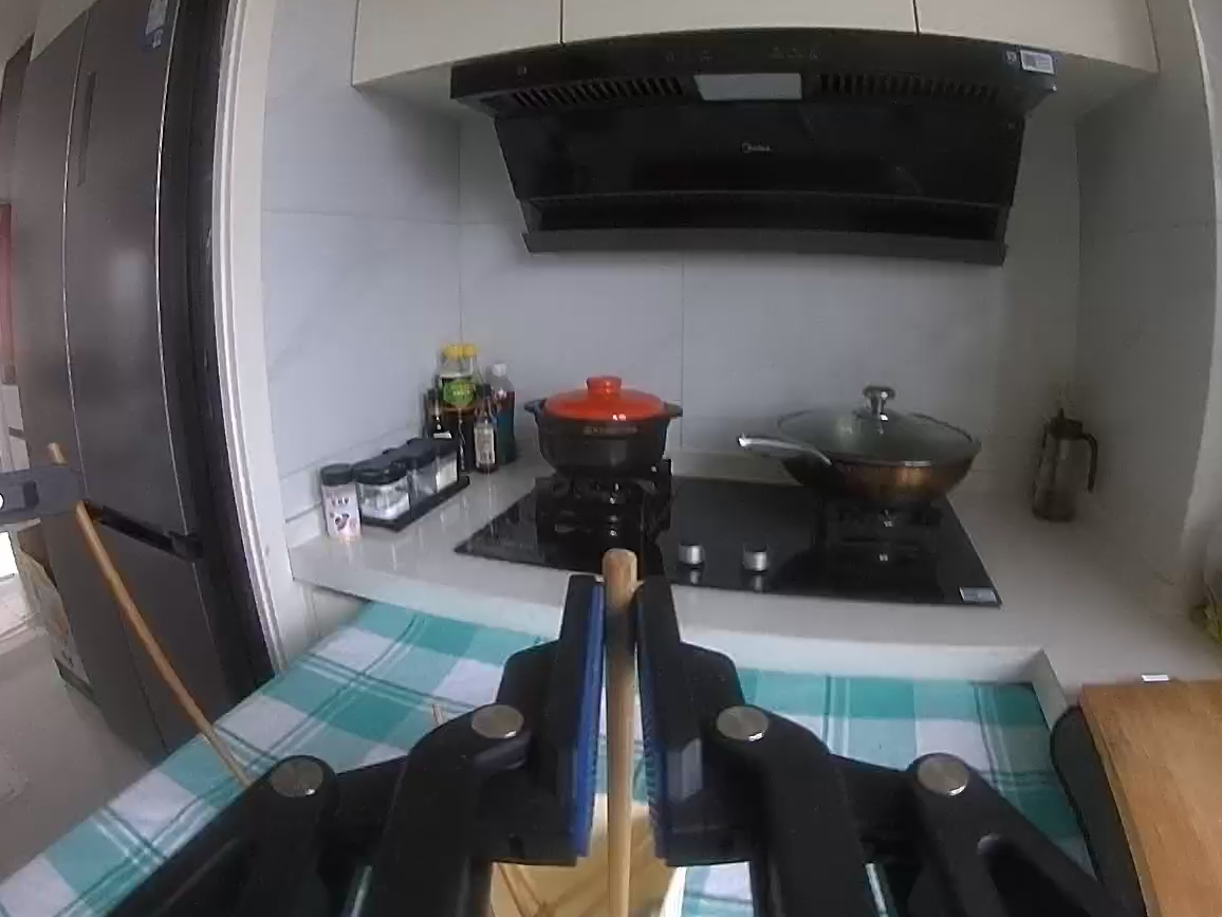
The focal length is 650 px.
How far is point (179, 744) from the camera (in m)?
1.105
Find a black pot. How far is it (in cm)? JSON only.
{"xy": [575, 445], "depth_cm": 98.7}
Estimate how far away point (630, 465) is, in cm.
100.3
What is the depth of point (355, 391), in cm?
103.9
